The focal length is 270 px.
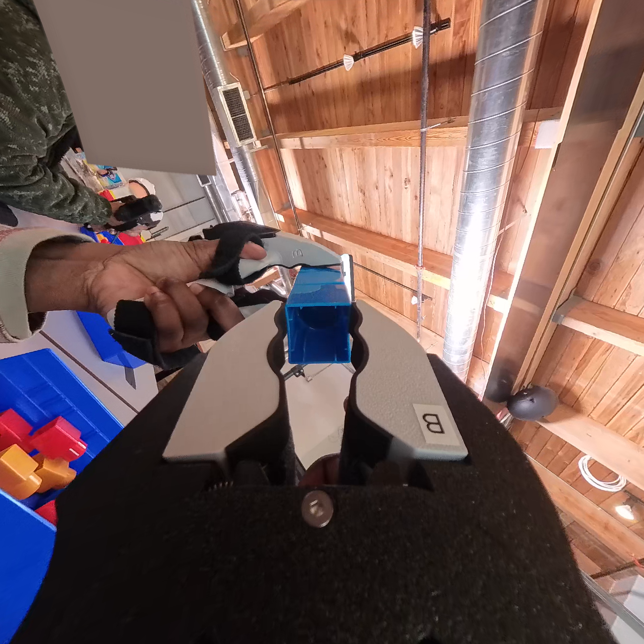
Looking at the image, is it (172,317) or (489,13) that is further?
(489,13)

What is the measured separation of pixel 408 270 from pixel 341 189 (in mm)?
1702

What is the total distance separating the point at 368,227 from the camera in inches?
151.75

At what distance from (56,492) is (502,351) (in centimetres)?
212.1

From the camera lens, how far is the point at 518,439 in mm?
3561

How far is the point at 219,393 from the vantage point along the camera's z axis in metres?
0.077

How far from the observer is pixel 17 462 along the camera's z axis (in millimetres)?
314

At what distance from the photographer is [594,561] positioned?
3.529 m

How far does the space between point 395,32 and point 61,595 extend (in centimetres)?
340.2

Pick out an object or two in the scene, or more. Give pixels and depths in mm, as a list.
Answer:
- blue bin (20, 557): 226 mm

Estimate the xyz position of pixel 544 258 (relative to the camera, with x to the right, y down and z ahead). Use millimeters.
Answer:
(1192, -342, 1447)

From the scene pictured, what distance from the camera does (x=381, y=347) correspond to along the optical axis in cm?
9.6

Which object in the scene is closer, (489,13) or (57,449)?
(57,449)

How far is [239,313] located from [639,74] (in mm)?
1917

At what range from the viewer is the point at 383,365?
8.8cm

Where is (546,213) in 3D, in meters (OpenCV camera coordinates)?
(0.994, -0.479, 1.197)

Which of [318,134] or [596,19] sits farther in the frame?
[318,134]

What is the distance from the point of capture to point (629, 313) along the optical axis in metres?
1.956
